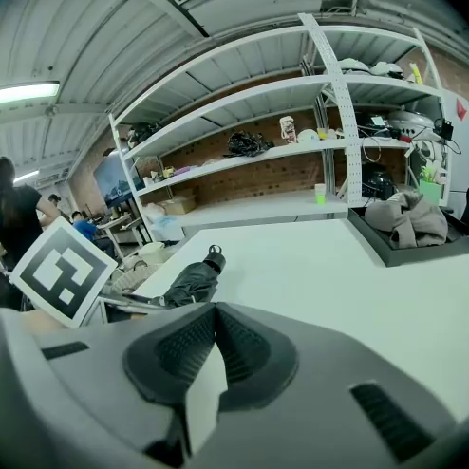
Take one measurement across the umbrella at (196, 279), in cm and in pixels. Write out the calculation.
Physical size ≈ 5.6 cm
Edges: (183, 268), (212, 293)
Size in pixels = √((212 − 183)² + (293 − 268)²) = 38 px
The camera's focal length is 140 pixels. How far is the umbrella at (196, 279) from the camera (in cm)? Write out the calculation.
Distance = focal length × physical size ÷ size in pixels = 140 × 5.6 ÷ 38 = 20.6 cm
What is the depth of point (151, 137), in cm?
103.0
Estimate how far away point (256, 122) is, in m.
1.215
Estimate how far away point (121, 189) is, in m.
1.719
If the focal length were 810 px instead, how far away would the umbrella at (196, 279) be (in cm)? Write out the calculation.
Distance = focal length × physical size ÷ size in pixels = 810 × 5.6 ÷ 38 = 119.4 cm
